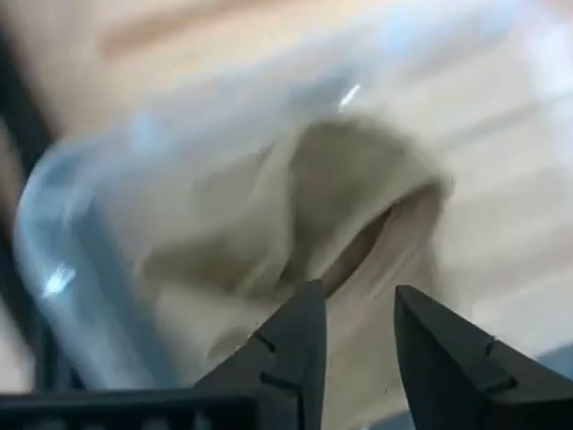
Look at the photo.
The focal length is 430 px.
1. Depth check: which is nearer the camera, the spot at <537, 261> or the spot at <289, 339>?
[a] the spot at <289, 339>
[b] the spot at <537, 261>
a
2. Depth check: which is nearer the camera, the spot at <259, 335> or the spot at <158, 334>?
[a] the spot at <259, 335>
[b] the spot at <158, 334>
a
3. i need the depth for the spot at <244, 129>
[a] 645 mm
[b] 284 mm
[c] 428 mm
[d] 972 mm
b
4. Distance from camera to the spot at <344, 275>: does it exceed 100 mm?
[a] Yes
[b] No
a
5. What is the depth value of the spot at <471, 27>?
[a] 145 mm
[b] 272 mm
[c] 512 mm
b
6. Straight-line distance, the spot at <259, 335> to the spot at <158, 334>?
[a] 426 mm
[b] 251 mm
b
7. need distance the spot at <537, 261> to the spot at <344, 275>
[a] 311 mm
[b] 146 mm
b
